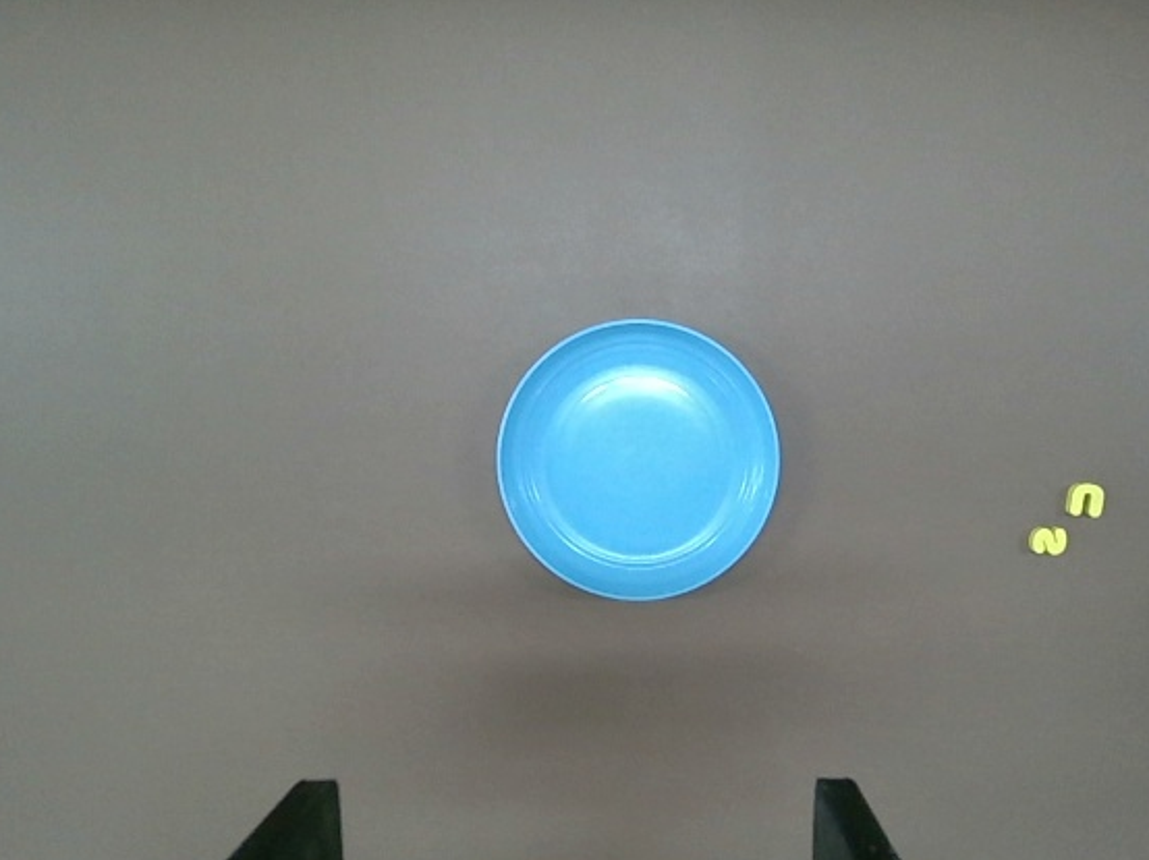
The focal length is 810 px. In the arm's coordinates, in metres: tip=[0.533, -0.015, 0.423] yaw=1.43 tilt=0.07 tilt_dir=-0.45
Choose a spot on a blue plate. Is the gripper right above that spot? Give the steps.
Blue plate: pixel (635, 452)
Spot straight below the gripper: (629, 487)
Error right in the image ≈ 0.004 m
Error up in the image ≈ 0.026 m
Image right, in the arm's axes = (cos(yaw), sin(yaw)) = (cos(1.43), sin(1.43)) = (0.140, 0.990)
Image up, in the arm's axes = (-sin(yaw), cos(yaw)) = (-0.990, 0.140)
Move = error right × image right + error up × image up = 0.004 × (0.140, 0.990) + 0.026 × (-0.990, 0.140) = (-0.025, 0.008) m
Goal = tip + move = (0.533, -0.015) + (-0.025, 0.008) = (0.508, -0.007) m
Distance to move = √((-0.025)² + 0.008²) = 0.026 m
Lined up (within 0.02 m)? 0.026 ≥ 0.02, so no
